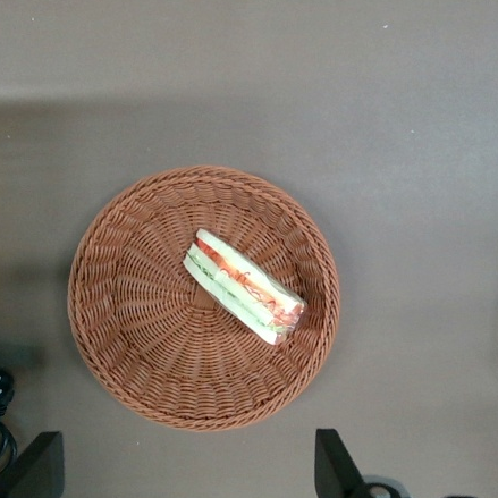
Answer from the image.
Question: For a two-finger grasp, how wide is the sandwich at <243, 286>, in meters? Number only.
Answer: 0.054

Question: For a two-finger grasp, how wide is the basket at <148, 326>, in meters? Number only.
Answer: 0.289

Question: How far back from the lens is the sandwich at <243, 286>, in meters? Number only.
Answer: 0.433

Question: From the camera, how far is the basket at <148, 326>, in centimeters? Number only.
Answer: 51.5

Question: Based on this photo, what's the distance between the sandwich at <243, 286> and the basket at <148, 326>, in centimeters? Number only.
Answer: 14.9

